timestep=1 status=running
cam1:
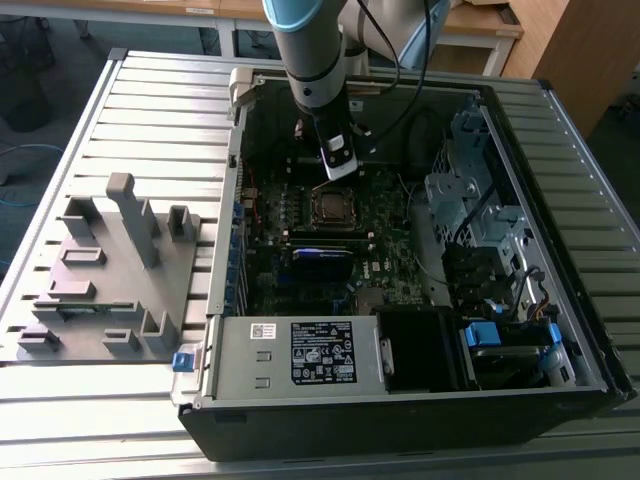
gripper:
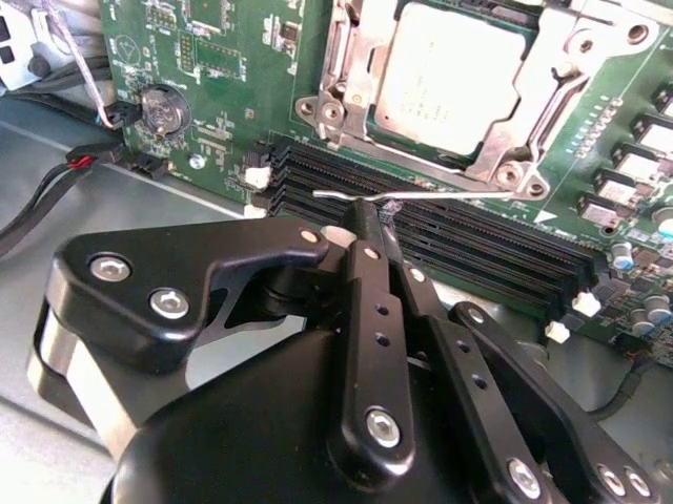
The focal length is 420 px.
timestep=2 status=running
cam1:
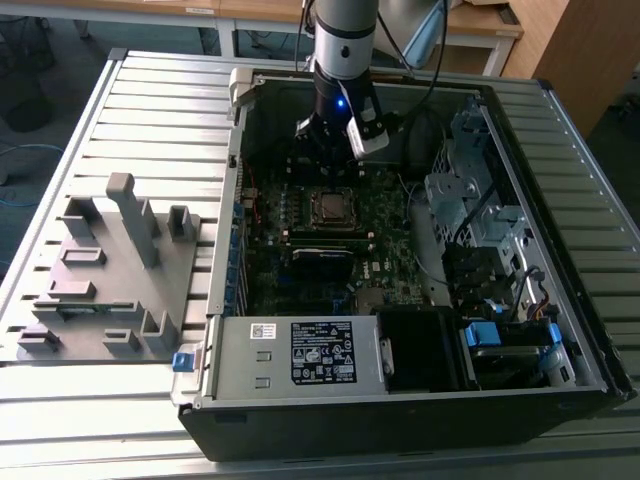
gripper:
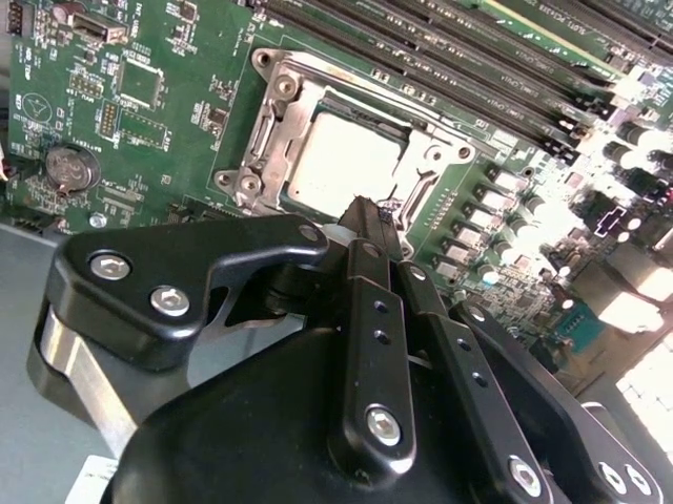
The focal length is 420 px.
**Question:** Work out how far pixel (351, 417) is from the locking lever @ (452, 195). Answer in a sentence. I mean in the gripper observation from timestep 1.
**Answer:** A straight line from pixel (351, 417) to the locking lever @ (452, 195) would be 4.9 in long.

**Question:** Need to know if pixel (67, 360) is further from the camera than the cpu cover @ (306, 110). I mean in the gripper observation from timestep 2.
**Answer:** no

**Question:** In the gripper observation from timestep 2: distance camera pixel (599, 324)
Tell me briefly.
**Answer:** Pixel (599, 324) appears at a camera distance of 8.6 in.

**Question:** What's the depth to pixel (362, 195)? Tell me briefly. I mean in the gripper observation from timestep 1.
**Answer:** In camera coordinates, pixel (362, 195) has a depth of 7.1 in.

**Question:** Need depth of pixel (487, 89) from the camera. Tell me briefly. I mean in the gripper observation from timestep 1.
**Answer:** In camera coordinates, pixel (487, 89) has a depth of 5.2 in.

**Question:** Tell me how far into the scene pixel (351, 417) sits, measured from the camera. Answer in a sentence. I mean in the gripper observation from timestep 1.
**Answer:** The distance between the camera and pixel (351, 417) comes out to 2.4 in.

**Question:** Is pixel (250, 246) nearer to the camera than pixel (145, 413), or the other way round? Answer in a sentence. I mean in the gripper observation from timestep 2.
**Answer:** Of the two, pixel (145, 413) and pixel (250, 246), the one nearest the camera is pixel (145, 413).

